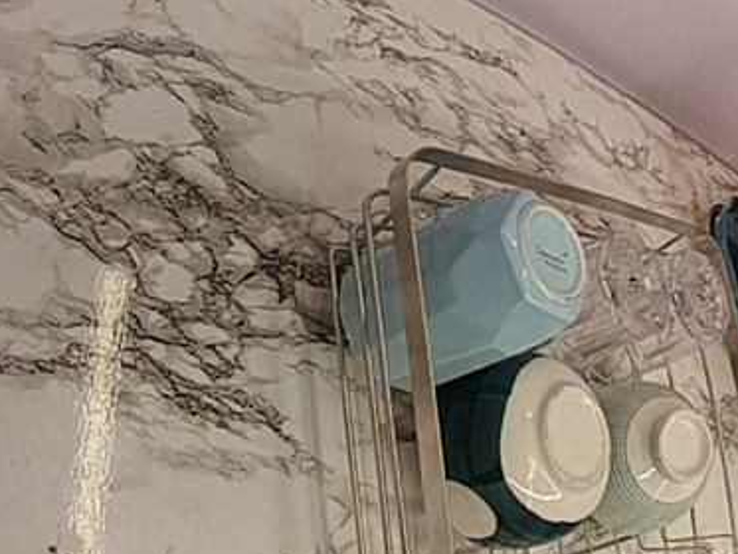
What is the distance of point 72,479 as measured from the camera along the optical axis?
27.1cm

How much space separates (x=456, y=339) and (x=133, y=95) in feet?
0.731

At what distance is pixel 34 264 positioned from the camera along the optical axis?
11.53 inches

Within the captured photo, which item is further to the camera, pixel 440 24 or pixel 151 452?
pixel 440 24

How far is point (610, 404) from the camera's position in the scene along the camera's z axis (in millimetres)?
399

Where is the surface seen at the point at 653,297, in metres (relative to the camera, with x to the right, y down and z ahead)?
(0.172, 0.013, 0.379)

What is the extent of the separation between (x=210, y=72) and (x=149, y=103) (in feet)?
0.164

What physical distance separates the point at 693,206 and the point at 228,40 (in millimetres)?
568

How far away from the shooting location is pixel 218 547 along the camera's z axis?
0.299 meters

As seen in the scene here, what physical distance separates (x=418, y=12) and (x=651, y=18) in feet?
0.899

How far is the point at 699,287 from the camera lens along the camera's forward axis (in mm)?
418

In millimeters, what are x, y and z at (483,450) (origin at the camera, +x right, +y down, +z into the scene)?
(57, 86, 321)

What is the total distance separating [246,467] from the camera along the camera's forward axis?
1.055 feet

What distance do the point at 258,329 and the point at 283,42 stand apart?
203mm

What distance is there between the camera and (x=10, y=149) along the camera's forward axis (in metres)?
0.302

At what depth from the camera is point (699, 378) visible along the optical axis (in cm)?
60.1

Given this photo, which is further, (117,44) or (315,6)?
(315,6)

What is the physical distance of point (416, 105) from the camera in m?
0.485

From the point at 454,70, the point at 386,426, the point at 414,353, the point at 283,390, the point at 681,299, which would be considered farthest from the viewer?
the point at 454,70

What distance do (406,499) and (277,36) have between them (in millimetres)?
308

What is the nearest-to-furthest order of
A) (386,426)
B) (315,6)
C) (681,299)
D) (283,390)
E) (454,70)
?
1. (283,390)
2. (386,426)
3. (681,299)
4. (315,6)
5. (454,70)

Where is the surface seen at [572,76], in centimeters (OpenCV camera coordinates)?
(21.1, -20.6, 64.6)
